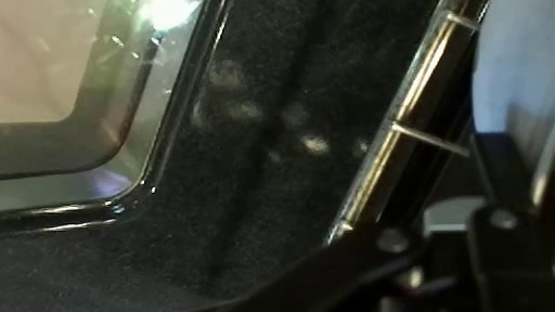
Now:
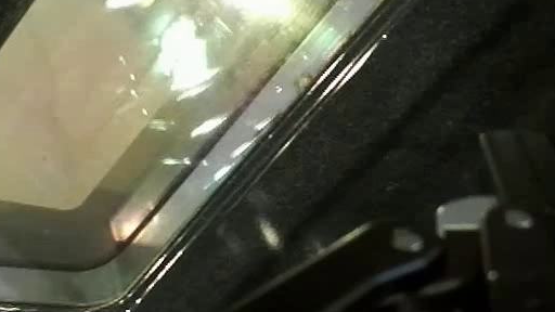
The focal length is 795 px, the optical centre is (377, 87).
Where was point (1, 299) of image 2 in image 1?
[10, 209]
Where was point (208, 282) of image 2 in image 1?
[223, 141]
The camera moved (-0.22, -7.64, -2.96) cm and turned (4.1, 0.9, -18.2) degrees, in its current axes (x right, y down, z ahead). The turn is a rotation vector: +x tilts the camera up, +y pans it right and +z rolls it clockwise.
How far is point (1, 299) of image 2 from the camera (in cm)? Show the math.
Match in image 1: (10, 209)
Lens distortion: small
Corrected for the turn = (10, 209) rotated by (-4.1, -0.9, 18.2) degrees = (-37, 143)
Parallax in y = 143 - 299 = -156 px
Pixels from centre = 143 - 87 = 56 px
Depth = (focal length * move down - pixels from centre * move ahead) / parallax = (795 * (-7.64) - 56 * (-2.96)) / (-156) = (-6073.8 - (-165.76)) / (-156) = -5908.04 / (-156) = 37.9 cm
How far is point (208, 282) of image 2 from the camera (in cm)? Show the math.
Match in image 1: (223, 141)
Lens distortion: small
Corrected for the turn = (223, 141) rotated by (-4.1, -0.9, 18.2) degrees = (191, 144)
Parallax in y = 144 - 282 = -138 px
Pixels from centre = 144 - 87 = 57 px
Depth = (focal length * move down - pixels from centre * move ahead) / parallax = (795 * (-7.64) - 57 * (-2.96)) / (-138) = (-6073.8 - (-168.72)) / (-138) = -5905.08 / (-138) = 42.8 cm
